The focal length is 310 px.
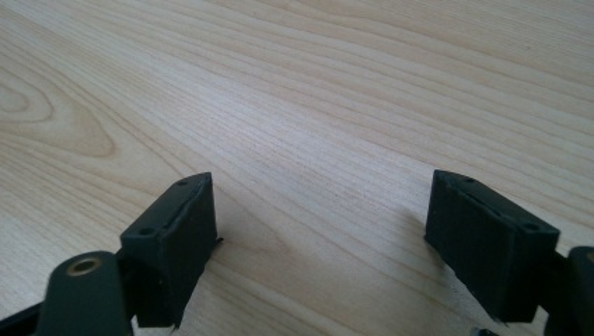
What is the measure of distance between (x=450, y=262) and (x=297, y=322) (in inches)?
1.83

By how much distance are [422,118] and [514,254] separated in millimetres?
78

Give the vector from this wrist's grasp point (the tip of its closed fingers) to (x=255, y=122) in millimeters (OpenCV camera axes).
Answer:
(-26, -28, 14)

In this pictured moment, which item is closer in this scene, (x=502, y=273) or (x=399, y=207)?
(x=502, y=273)

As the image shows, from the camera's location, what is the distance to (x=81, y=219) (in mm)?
105

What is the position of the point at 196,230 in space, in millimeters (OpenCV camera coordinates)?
(-24, 15, 74)

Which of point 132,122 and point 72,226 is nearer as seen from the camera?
point 72,226

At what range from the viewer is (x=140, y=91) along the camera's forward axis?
13.5 centimetres

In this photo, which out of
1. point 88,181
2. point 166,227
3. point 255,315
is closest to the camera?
point 166,227

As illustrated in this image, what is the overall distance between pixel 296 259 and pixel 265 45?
0.105 metres

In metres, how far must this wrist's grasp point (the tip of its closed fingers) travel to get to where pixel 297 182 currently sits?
0.009

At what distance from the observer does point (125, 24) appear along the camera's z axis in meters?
0.158

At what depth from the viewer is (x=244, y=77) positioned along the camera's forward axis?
0.457 feet

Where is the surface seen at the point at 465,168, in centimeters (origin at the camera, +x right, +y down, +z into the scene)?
(6.6, 0.0, 11.6)

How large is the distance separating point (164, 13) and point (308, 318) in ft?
0.544

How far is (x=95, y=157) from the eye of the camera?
118mm

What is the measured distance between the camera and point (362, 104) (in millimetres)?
132

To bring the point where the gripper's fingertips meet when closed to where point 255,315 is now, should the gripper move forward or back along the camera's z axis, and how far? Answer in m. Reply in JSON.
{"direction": "back", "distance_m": 0.021}

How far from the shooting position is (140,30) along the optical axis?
156 millimetres

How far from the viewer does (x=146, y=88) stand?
0.136 m

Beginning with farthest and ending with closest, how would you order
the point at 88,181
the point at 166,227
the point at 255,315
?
the point at 88,181
the point at 255,315
the point at 166,227

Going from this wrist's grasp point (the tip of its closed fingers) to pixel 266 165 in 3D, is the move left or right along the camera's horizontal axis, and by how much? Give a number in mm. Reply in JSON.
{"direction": "left", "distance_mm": 20}

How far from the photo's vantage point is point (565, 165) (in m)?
0.117

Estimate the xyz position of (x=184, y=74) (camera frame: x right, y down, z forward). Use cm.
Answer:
(-5.1, -4.4, 14.0)

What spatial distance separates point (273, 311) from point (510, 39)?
0.171 metres

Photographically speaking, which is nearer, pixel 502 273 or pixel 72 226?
pixel 502 273

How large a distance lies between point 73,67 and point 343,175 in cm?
13.6
